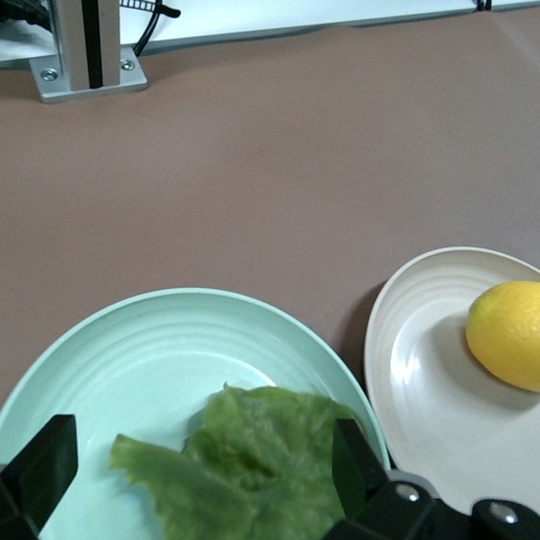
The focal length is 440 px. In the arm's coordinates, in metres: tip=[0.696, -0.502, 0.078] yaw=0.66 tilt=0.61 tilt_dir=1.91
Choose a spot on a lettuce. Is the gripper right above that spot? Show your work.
Lettuce: pixel (250, 477)
Going straight down, the gripper lands at: (187, 455)
Gap right in the picture ≈ 0.033 m
Gap up in the picture ≈ -0.010 m
Picture right, in the arm's axes = (cos(yaw), sin(yaw)) = (cos(0.66), sin(0.66)) = (0.790, 0.613)
Picture up, in the arm's axes = (-sin(yaw), cos(yaw)) = (-0.613, 0.790)
Move = gap right × picture right + gap up × picture up = 0.033 × (0.790, 0.613) + (-0.010) × (-0.613, 0.790) = (0.032, 0.012) m
Target = tip + move = (0.696, -0.502) + (0.032, 0.012) = (0.728, -0.490) m
Distance to move = √(0.032² + 0.012²) = 0.034 m
Lined up (within 0.02 m)? 0.034 ≥ 0.02, so no
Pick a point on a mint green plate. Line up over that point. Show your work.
Mint green plate: pixel (141, 366)
Going straight down, the gripper lands at: (187, 455)
Gap right in the picture ≈ -0.026 m
Gap up in the picture ≈ 0.047 m
Picture right, in the arm's axes = (cos(yaw), sin(yaw)) = (cos(0.66), sin(0.66)) = (0.790, 0.613)
Picture up, in the arm's axes = (-sin(yaw), cos(yaw)) = (-0.613, 0.790)
Move = gap right × picture right + gap up × picture up = -0.026 × (0.790, 0.613) + 0.047 × (-0.613, 0.790) = (-0.049, 0.021) m
Target = tip + move = (0.696, -0.502) + (-0.049, 0.021) = (0.647, -0.481) m
Distance to move = √((-0.049)² + 0.021²) = 0.053 m
Lined up already (within 0.02 m)? 0.053 ≥ 0.02, so no
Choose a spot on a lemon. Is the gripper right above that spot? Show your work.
Lemon: pixel (528, 326)
Going straight down, the gripper lands at: (187, 455)
Gap right in the picture ≈ 0.187 m
Gap up in the picture ≈ 0.065 m
Picture right, in the arm's axes = (cos(yaw), sin(yaw)) = (cos(0.66), sin(0.66)) = (0.790, 0.613)
Picture up, in the arm's axes = (-sin(yaw), cos(yaw)) = (-0.613, 0.790)
Move = gap right × picture right + gap up × picture up = 0.187 × (0.790, 0.613) + 0.065 × (-0.613, 0.790) = (0.108, 0.166) m
Target = tip + move = (0.696, -0.502) + (0.108, 0.166) = (0.804, -0.336) m
Distance to move = √(0.108² + 0.166²) = 0.198 m
Lined up (within 0.02 m)? 0.198 ≥ 0.02, so no
